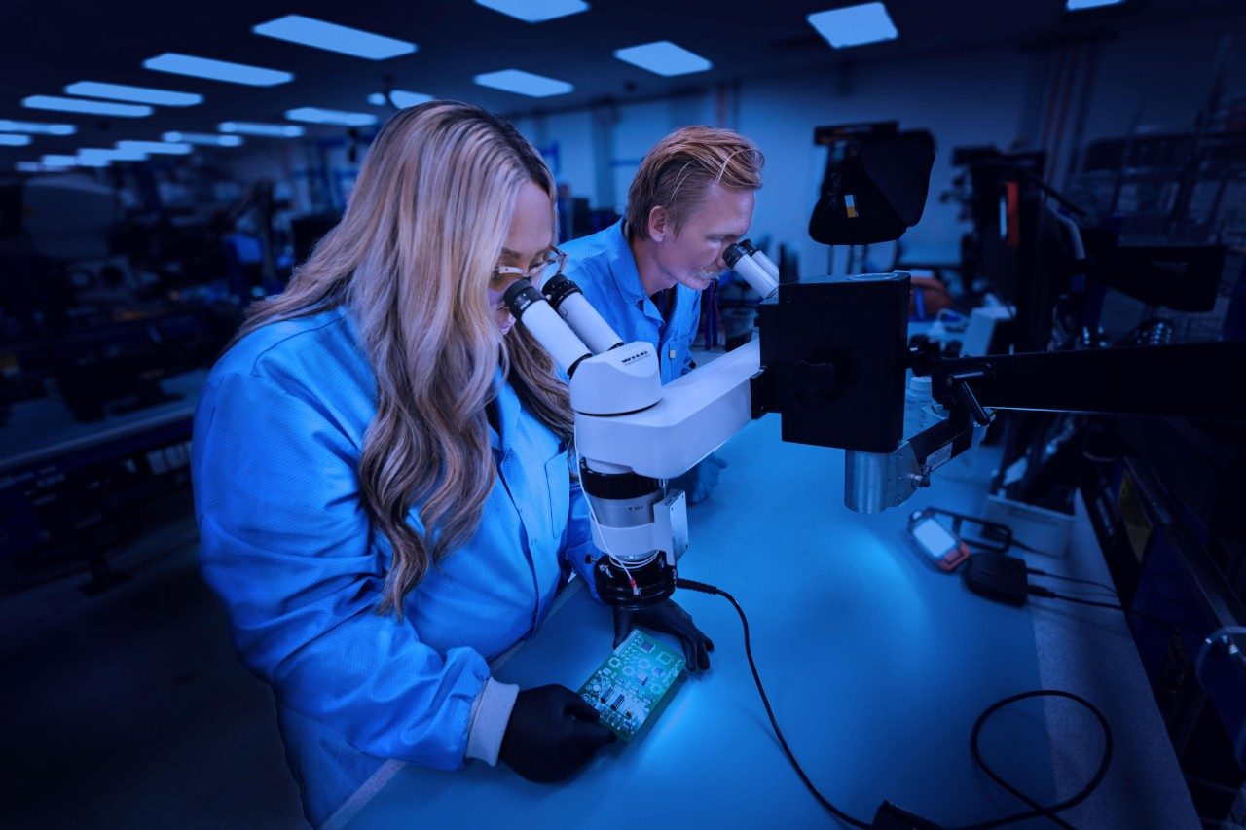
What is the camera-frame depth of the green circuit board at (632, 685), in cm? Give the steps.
Edge pixels: (673, 646), (603, 722)
True size across the view ≈ 14.9 cm
Apparent size = √((673 − 603)² + (722 − 646)²) = 103 px
Focal length ≈ 540 px
Depth = focal length × true size / apparent size = 540 × 14.9 / 103 = 78.1 cm
